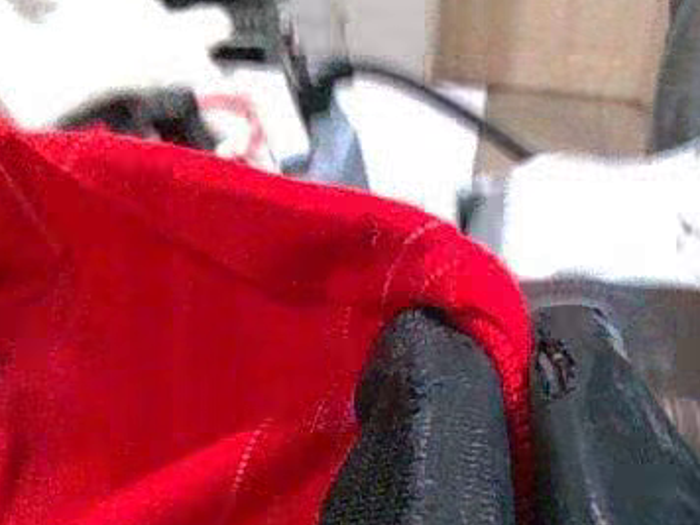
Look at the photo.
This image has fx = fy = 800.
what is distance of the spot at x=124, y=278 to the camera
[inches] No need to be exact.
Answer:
Around 6 inches.
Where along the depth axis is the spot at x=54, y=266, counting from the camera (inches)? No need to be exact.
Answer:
Around 6 inches.
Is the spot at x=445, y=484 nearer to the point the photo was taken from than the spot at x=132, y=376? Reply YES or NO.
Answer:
YES.
